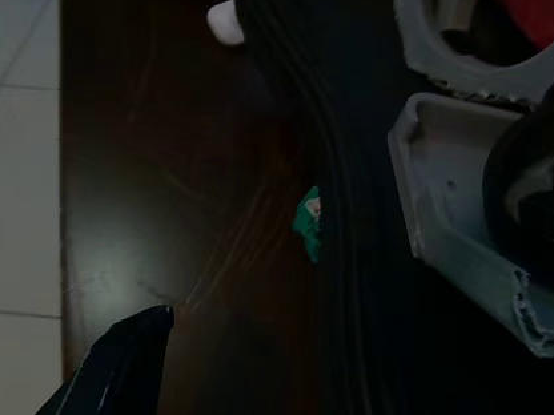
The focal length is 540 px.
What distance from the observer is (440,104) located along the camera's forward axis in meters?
0.127

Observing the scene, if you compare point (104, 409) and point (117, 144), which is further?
point (117, 144)

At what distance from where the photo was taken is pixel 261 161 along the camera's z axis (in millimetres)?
198

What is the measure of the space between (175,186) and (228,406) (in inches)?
3.28

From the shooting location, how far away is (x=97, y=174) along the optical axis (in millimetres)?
197

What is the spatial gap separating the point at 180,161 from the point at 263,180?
32 millimetres

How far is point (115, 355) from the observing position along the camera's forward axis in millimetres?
88

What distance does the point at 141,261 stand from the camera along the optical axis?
168 mm

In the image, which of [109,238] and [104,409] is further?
[109,238]

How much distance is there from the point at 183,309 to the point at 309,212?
4.7 cm

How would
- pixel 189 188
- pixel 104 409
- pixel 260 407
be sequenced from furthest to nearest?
1. pixel 189 188
2. pixel 260 407
3. pixel 104 409

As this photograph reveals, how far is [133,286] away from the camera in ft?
0.532

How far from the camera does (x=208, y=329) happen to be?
0.498 ft

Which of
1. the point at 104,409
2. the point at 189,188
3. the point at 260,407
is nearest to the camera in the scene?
the point at 104,409

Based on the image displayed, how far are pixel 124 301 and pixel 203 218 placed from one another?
3.8 centimetres

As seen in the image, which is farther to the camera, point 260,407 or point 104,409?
point 260,407

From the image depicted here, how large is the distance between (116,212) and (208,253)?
0.125ft

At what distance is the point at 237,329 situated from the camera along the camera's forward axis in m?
0.152

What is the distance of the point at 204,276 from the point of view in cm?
16.4

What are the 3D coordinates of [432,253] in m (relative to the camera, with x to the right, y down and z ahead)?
(0.030, 0.009, 0.103)

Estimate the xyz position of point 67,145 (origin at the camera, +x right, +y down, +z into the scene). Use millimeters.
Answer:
(-80, -23, 209)

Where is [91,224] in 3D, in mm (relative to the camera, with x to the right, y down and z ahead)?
(-62, 6, 181)
